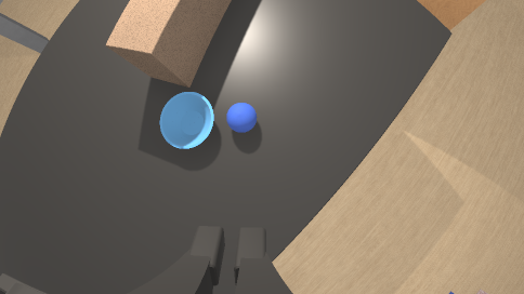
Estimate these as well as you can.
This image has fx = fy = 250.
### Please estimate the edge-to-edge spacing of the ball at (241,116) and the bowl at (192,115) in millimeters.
approx. 18mm

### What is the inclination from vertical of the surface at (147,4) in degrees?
approx. 90 deg

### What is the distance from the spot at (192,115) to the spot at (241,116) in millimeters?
approx. 93mm

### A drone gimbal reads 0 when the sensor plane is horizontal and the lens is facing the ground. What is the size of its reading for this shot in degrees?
approx. 6 deg

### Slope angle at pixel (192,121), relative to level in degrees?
approx. 0 deg

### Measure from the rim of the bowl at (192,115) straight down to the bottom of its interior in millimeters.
approx. 27mm

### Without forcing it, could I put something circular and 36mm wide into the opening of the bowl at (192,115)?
yep

